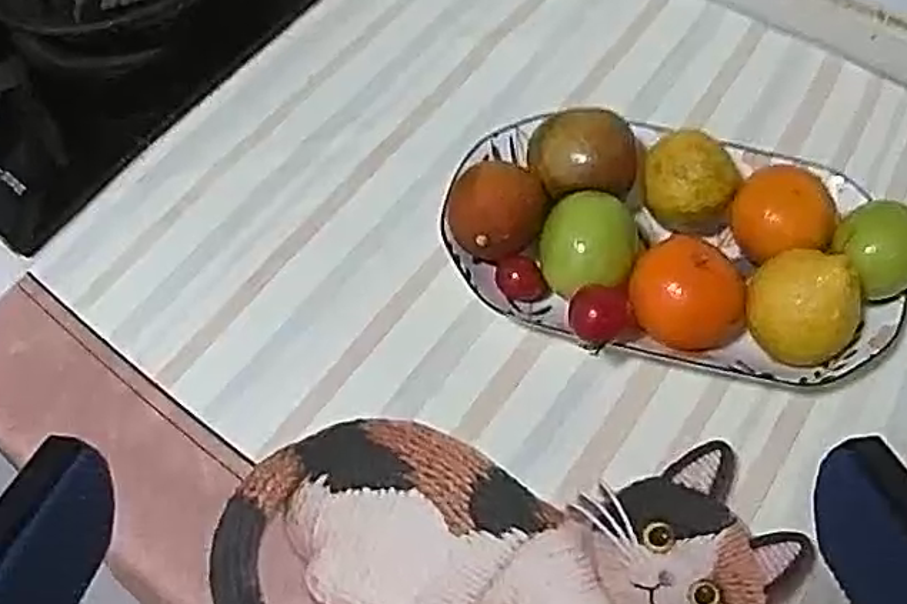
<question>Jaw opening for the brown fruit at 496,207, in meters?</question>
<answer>0.054 meters</answer>
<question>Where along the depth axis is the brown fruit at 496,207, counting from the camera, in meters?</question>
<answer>0.472 meters</answer>
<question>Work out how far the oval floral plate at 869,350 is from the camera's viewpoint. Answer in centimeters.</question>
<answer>43.9 centimeters</answer>
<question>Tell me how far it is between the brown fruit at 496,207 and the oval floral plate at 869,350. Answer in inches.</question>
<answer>8.7 inches</answer>
